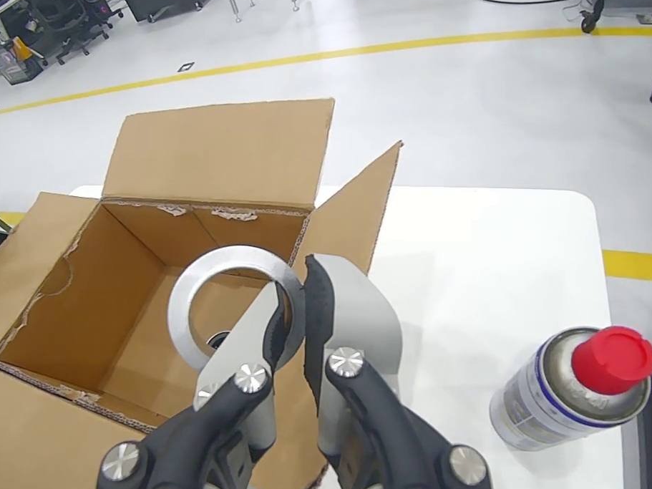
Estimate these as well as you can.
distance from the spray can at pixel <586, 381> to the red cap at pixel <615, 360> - 2.4 cm
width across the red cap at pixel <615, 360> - 4.0 cm
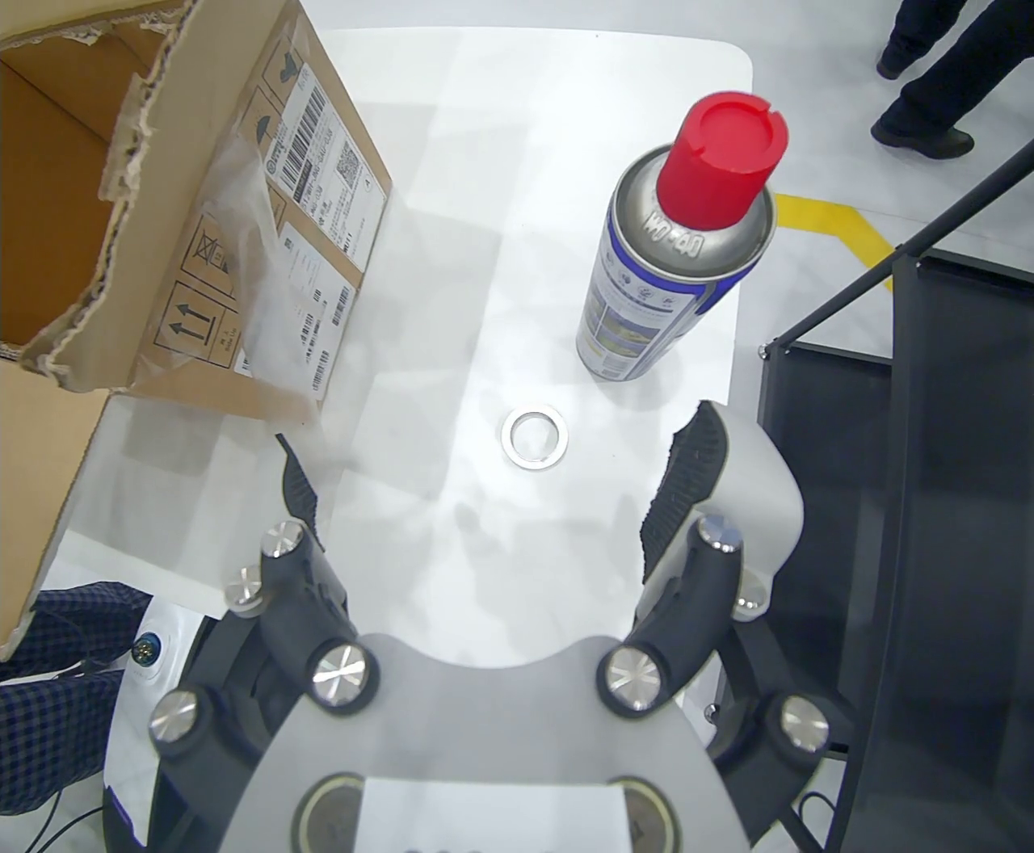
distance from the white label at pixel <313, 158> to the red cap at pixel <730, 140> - 25.2 cm
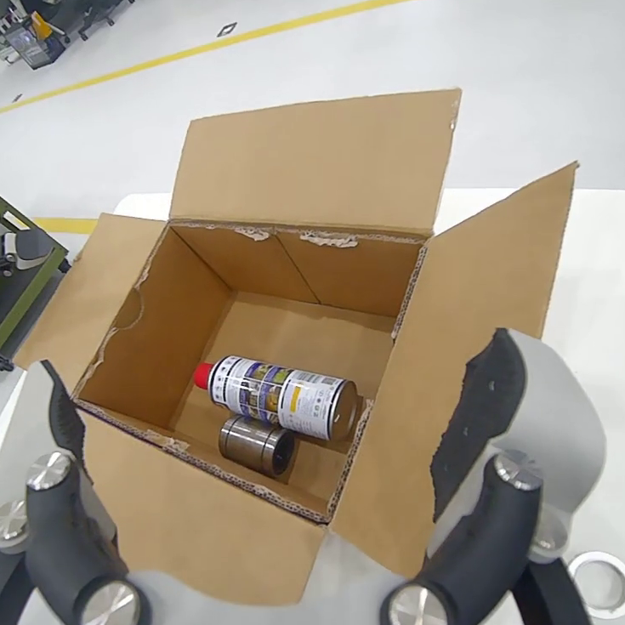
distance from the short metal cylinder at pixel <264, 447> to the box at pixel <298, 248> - 20.8 cm
